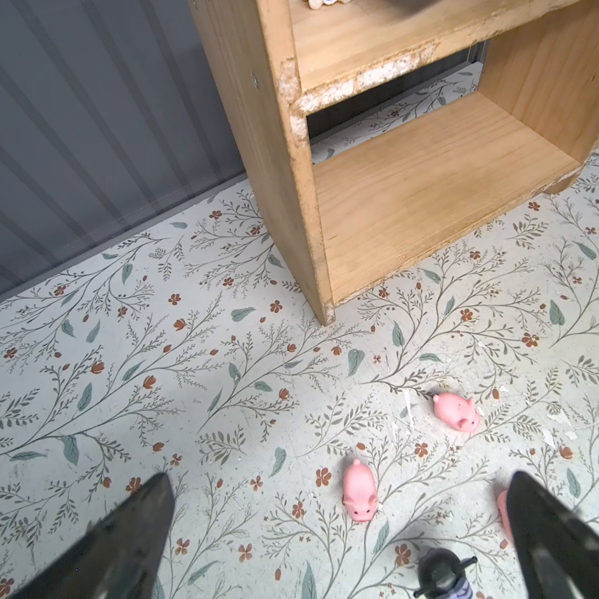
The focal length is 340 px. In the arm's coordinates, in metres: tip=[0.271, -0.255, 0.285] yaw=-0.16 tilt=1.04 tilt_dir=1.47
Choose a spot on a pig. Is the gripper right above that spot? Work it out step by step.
Pig: at (360, 490)
Going straight down, the gripper lands at: (359, 519)
Offset right in the image ≈ 0.002 m
Offset up in the image ≈ 0.022 m
Image right, in the arm's axes = (cos(yaw), sin(yaw)) = (cos(-0.16), sin(-0.16)) = (0.987, -0.159)
Image up, in the arm's axes = (-sin(yaw), cos(yaw)) = (0.159, 0.987)
Move = offset right × image right + offset up × image up = 0.002 × (0.987, -0.159) + 0.022 × (0.159, 0.987) = (0.005, 0.021) m
Goal = tip + move = (0.271, -0.255) + (0.005, 0.021) = (0.276, -0.234) m
Distance to move = √(0.005² + 0.021²) = 0.022 m
Lined up (within 0.02 m)? 0.022 ≥ 0.02, so no
